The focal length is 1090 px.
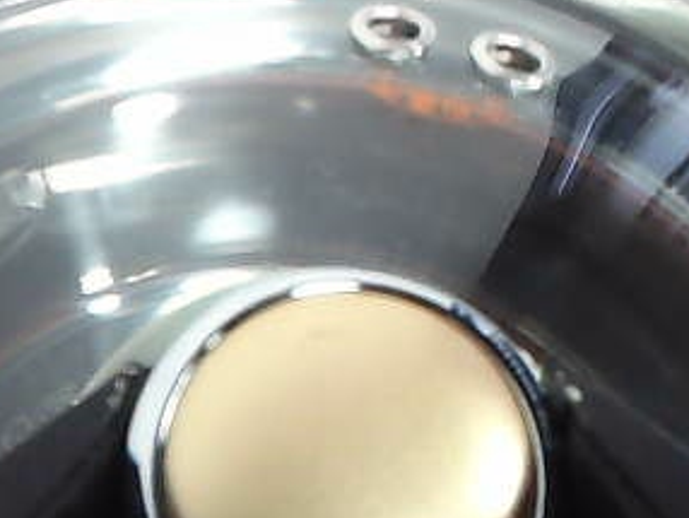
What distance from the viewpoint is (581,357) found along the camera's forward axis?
0.19m

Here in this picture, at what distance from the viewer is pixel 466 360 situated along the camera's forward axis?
114mm

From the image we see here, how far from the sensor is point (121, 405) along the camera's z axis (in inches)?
4.73

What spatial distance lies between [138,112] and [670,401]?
0.10 meters

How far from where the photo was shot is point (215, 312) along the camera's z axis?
0.381 feet

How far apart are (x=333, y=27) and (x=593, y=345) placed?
70mm

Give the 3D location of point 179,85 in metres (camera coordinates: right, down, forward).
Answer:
(-0.028, -0.029, 0.183)

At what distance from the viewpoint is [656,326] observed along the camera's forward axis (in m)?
0.18

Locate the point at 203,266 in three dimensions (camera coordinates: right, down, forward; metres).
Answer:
(-0.024, 0.001, 0.190)

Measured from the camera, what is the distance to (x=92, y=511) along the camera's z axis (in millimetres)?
111

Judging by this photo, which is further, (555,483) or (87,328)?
(87,328)

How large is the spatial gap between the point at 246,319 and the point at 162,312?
0.246 ft

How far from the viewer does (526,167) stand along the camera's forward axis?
186mm

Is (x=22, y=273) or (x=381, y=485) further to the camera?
(x=22, y=273)

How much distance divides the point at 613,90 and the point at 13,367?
0.11m

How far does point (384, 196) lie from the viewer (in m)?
0.19

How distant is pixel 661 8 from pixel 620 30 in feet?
0.23

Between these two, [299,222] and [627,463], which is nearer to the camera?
[627,463]

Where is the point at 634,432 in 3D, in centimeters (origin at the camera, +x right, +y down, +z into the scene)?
(2.9, 1.7, 11.1)

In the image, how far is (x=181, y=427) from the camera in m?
0.11
